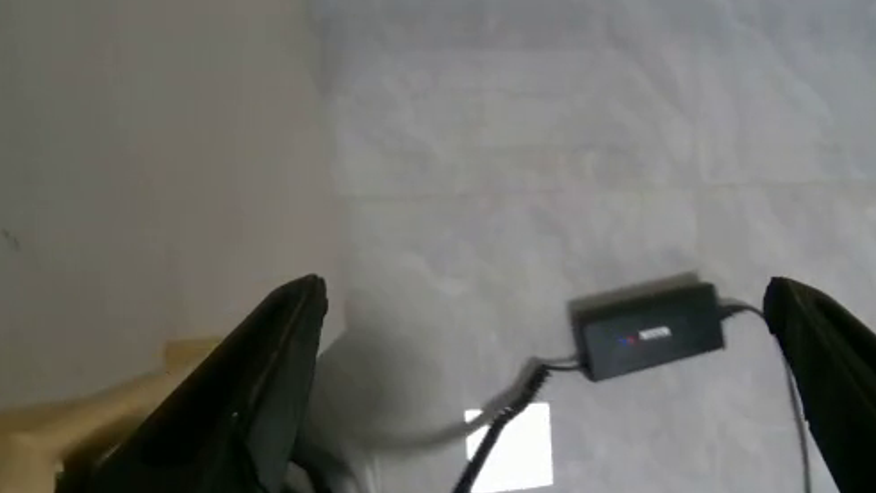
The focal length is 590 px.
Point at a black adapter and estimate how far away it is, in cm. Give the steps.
Location: (653, 327)
Endpoints: (576, 345), (719, 314)
Apparent span = sqrt((719 - 576)**2 + (345 - 314)**2) = 146 px
Physical span ~ 20.3 cm
Depth = focal length * physical span / apparent span = 590 * 20.3 / 146 = 82.0 cm
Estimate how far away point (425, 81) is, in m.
0.773
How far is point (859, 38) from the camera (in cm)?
88.8
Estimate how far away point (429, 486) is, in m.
0.811
